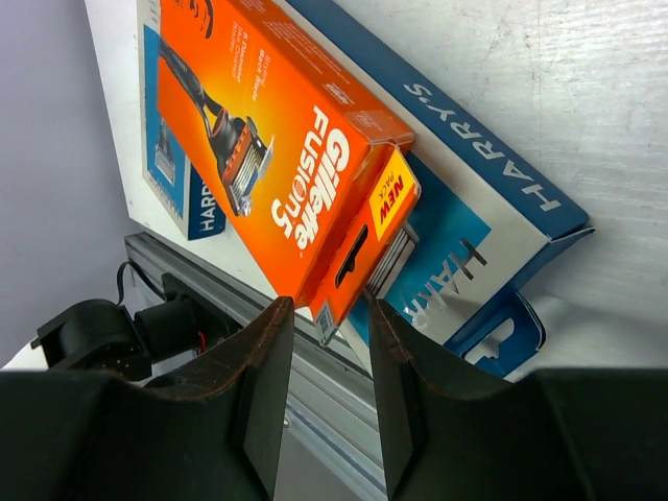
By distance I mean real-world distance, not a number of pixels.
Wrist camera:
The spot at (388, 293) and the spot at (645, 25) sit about 12.3 centimetres from each other.
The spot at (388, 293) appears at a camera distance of 17.9 centimetres.
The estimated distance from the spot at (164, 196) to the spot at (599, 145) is 34.6 centimetres.
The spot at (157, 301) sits 59.9 centimetres from the camera.
